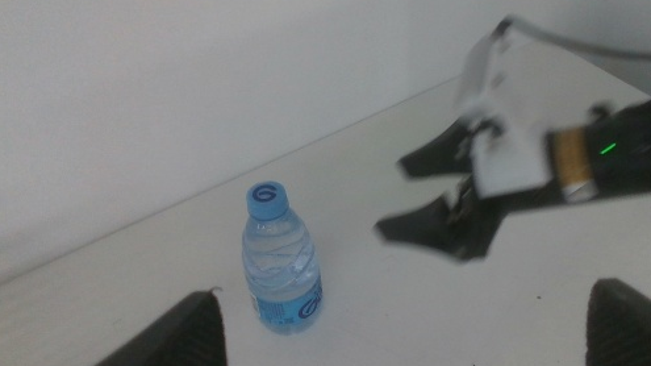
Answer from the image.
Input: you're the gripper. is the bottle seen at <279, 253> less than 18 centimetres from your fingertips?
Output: no
